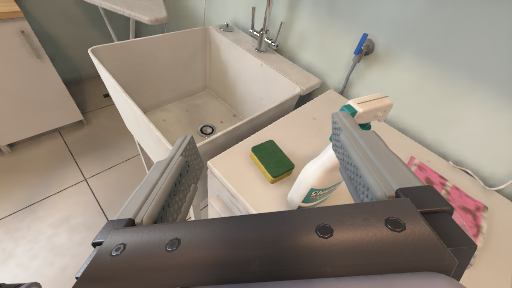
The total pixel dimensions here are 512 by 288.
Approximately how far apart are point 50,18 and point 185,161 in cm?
215.9

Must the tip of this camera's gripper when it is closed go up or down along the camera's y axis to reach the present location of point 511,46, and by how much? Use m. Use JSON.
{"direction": "up", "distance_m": 0.207}

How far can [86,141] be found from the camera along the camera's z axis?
147.5cm

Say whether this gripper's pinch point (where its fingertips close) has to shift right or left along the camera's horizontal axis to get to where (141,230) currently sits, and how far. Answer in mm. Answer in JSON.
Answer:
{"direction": "left", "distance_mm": 42}

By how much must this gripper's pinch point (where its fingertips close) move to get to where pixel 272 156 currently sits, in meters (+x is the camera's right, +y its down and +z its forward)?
(0.033, 0.031, 0.345)

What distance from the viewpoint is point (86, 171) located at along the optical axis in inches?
52.54

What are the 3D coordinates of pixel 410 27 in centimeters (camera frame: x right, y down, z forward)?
(40.7, -30.7, 56.9)

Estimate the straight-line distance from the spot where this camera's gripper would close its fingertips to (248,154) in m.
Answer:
0.381

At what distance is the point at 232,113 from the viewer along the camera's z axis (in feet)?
3.518

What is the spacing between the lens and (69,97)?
4.468 feet

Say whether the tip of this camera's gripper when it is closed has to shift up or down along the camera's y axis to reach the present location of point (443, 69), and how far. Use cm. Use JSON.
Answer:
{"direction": "up", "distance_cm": 19.1}

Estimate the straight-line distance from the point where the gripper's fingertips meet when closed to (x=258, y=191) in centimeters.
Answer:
33.3

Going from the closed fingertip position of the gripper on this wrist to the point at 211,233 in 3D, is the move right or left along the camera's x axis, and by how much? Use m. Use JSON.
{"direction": "left", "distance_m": 0.018}

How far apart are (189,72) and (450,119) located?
0.996 m

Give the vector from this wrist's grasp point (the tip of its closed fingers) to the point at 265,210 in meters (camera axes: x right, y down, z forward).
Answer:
(0.015, 0.138, 0.290)

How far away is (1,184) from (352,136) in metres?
1.847

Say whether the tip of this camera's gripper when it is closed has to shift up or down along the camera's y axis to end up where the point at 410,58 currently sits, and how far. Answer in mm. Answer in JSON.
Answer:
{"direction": "up", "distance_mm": 235}

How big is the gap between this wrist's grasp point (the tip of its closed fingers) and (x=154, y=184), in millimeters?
75

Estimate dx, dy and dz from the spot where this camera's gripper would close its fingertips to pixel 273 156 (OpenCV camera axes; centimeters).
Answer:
(3.6, 3.1, 34.6)

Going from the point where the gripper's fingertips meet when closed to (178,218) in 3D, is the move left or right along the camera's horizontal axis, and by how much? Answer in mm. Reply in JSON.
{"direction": "left", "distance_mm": 47}
